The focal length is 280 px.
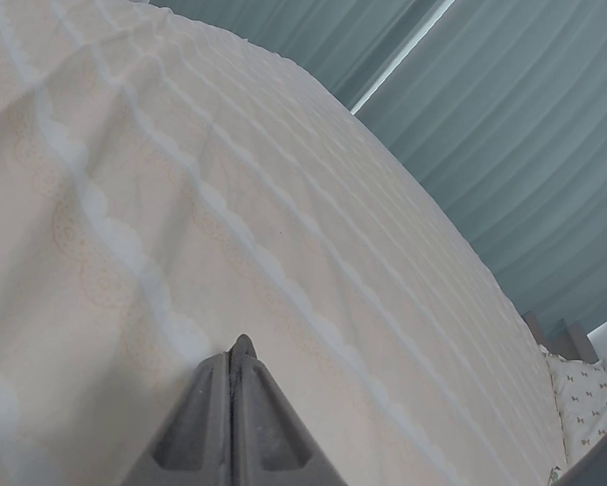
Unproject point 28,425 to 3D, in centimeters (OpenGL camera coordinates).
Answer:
(-7.7, -5.9, -5.0)

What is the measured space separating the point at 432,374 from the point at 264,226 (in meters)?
0.207

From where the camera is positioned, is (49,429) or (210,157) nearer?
(49,429)

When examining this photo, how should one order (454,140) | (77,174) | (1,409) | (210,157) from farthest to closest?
1. (454,140)
2. (210,157)
3. (77,174)
4. (1,409)

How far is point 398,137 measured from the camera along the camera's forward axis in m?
1.269

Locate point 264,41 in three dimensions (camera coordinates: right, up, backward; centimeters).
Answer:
(-15.5, 106.1, -125.7)

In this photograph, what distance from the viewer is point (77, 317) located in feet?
0.258

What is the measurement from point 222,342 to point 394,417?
13.6 centimetres

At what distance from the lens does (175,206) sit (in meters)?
0.145

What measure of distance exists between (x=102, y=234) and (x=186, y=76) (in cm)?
24.8

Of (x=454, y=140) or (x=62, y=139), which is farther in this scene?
(x=454, y=140)

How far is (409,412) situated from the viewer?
0.191 m

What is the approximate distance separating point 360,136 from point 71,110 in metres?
0.743

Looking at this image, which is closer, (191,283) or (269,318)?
(191,283)

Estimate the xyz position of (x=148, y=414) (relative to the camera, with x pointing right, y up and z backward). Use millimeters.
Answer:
(-51, -63, -81)

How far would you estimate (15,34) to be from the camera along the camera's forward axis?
109mm

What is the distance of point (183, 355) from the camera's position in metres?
0.104

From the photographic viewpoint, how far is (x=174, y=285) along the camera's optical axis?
0.118 meters

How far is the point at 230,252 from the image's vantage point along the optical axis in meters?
0.157

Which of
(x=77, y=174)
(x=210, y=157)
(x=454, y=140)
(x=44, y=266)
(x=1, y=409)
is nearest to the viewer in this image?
(x=1, y=409)

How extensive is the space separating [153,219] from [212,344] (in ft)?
0.229

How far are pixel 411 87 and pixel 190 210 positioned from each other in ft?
4.373

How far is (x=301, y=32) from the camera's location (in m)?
1.188
